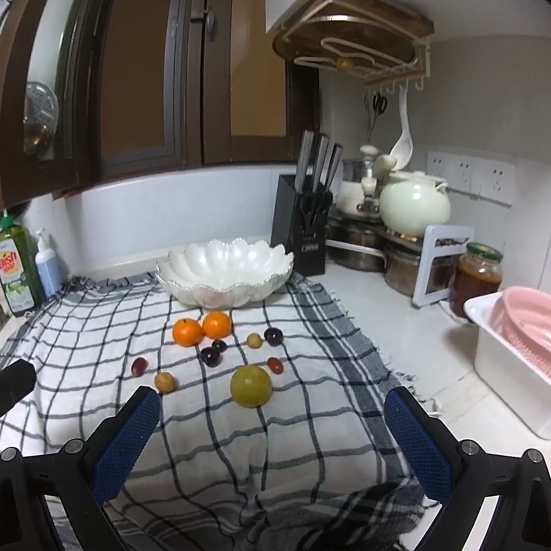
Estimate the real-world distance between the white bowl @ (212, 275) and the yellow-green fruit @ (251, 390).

39.7 cm

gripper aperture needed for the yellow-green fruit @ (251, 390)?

4.7 cm

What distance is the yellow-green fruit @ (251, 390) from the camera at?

29.2 cm

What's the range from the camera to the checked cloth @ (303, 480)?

21.7 cm

